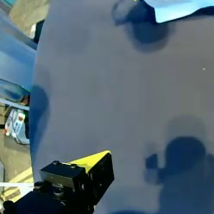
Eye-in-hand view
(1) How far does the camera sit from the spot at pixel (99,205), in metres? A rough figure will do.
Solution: approx. 0.33 m
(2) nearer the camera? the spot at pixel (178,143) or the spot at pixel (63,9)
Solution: the spot at pixel (178,143)
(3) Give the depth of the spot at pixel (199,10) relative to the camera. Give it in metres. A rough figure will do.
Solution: approx. 0.29 m
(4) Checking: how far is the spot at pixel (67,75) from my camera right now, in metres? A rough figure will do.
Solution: approx. 0.39 m
